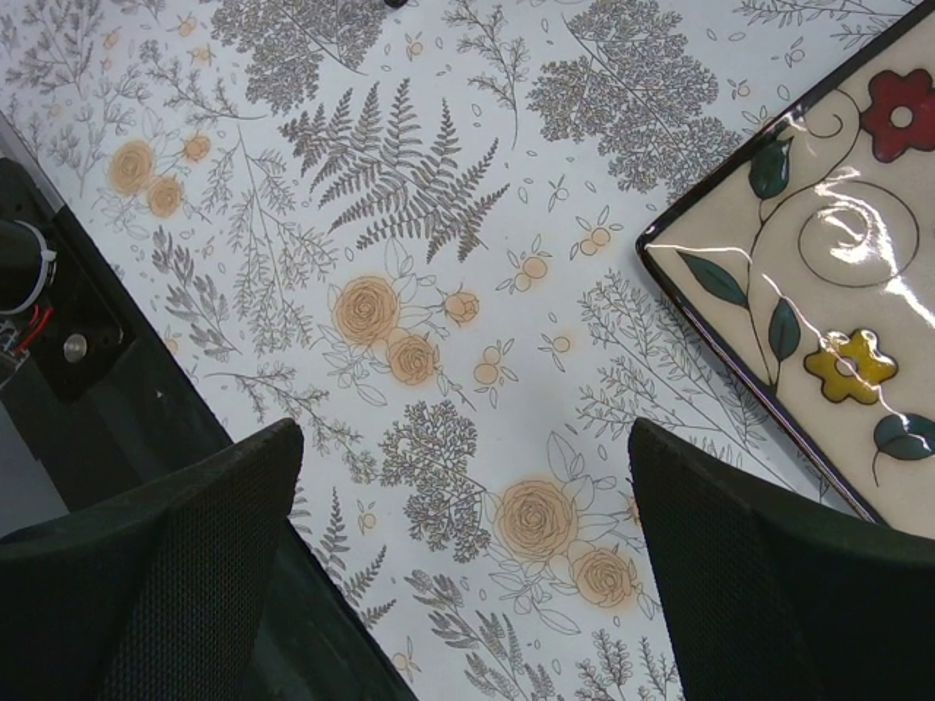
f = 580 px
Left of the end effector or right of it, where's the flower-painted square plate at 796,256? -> Right
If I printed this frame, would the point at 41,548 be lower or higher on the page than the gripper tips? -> Lower
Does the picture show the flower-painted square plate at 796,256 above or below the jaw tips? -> Above
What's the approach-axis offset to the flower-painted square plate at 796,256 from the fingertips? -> About 4.6 in
